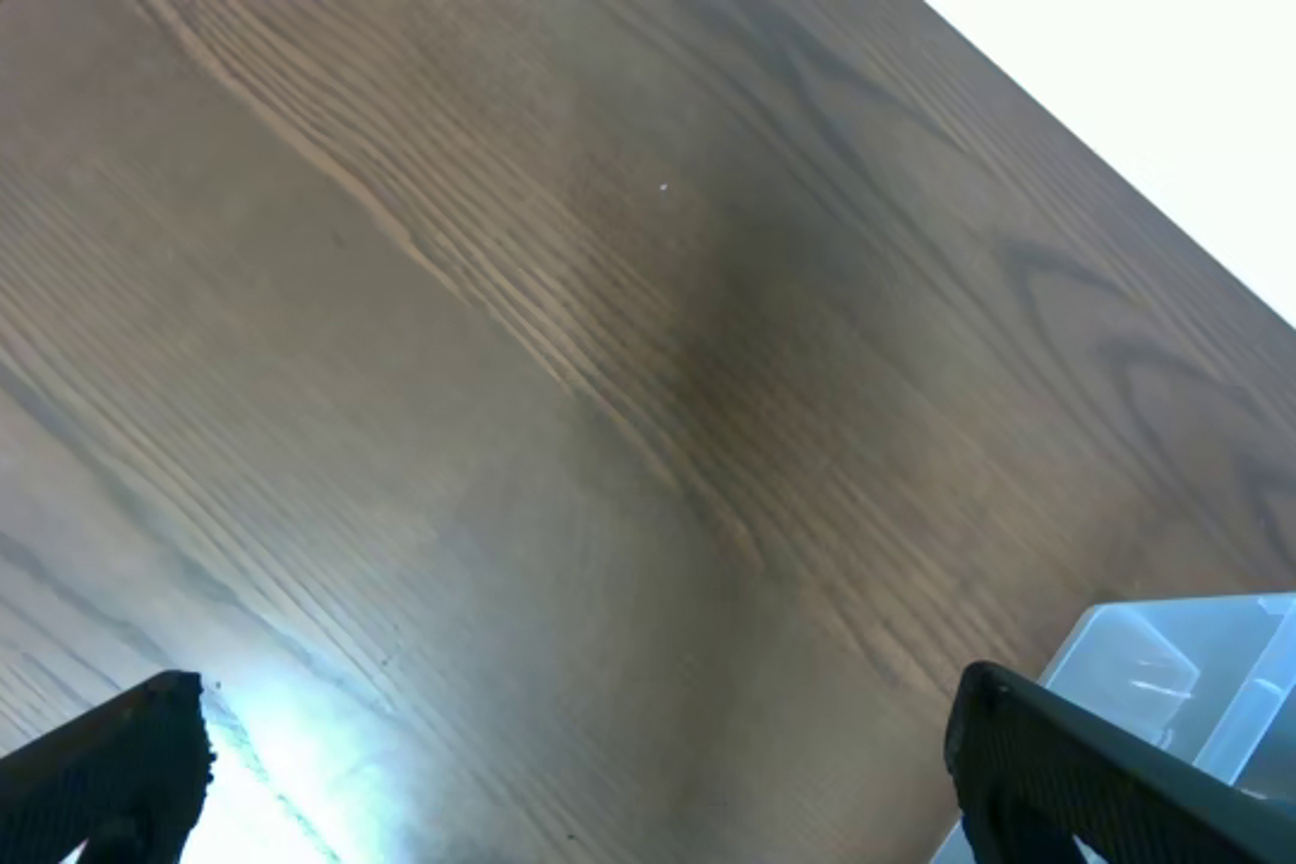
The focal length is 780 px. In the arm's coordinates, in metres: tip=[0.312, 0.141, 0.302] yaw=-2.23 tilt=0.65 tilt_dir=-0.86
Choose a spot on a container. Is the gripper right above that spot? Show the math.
Container: at (1206, 685)
Spot straight below the gripper: (465, 606)
Offset right in the picture ≈ 0.330 m
Offset up in the picture ≈ -0.030 m
Picture right, in the arm's axes = (cos(yaw), sin(yaw)) = (cos(-2.23), sin(-2.23)) = (-0.612, -0.790)
Picture up, in the arm's axes = (-sin(yaw), cos(yaw)) = (0.790, -0.612)
Move = offset right × picture right + offset up × picture up = 0.330 × (-0.612, -0.790) + (-0.030) × (0.790, -0.612) = (-0.226, -0.242) m
Goal = tip + move = (0.312, 0.141) + (-0.226, -0.242) = (0.086, -0.101) m
Length of the move = √((-0.226)² + (-0.242)²) = 0.331 m
Lined up (within 0.02 m)? 0.331 ≥ 0.02, so no
